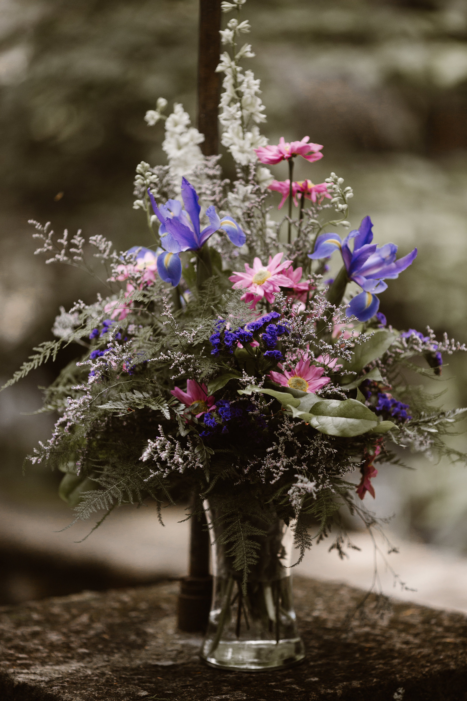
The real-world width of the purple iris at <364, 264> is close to 92mm.
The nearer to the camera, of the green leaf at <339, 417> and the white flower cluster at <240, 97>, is the green leaf.
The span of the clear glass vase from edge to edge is 91mm.
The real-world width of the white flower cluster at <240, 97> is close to 46mm.
